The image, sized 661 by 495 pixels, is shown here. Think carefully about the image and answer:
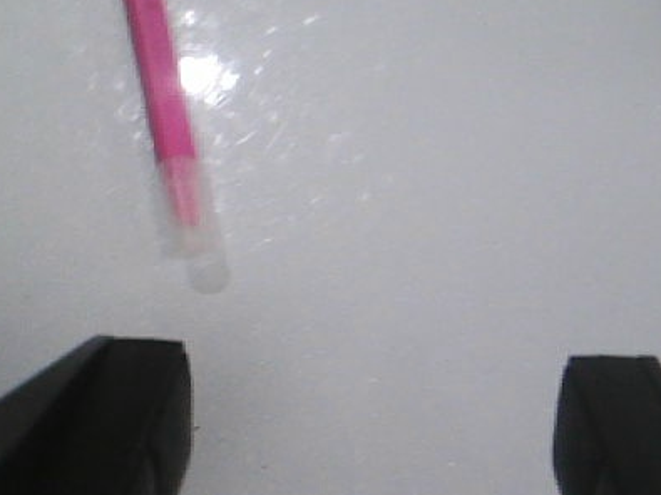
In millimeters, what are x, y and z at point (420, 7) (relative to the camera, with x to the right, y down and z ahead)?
(37, -100, 336)

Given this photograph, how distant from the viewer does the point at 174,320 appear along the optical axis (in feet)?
0.993

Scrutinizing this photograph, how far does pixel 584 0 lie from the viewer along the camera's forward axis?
13.11 inches

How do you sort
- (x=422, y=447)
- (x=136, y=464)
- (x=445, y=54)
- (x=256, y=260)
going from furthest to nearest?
(x=445, y=54) > (x=256, y=260) > (x=422, y=447) > (x=136, y=464)

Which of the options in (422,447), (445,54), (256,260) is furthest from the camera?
(445,54)

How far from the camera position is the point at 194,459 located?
28.9 cm

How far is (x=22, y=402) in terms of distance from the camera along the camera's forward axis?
0.094 m

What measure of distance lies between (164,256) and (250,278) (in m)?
0.033

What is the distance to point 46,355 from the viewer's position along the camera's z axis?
0.301 meters

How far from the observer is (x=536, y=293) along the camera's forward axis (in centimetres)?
29.8

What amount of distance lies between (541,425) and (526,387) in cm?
1.4

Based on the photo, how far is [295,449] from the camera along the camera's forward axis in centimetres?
28.7

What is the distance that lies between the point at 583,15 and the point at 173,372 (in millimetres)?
280

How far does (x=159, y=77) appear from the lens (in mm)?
317

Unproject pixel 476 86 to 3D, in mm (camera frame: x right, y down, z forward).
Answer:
(58, -65, 324)

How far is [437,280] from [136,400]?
0.693 feet

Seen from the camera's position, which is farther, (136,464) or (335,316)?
(335,316)

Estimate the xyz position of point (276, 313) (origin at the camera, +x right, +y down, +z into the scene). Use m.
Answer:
(-0.019, 0.024, 0.302)

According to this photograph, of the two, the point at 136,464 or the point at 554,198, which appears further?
the point at 554,198

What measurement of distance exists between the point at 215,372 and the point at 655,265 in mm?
166

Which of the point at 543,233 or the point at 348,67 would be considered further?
the point at 348,67

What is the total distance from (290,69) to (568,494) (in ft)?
0.834

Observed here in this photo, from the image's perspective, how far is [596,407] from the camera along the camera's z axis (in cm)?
9.6
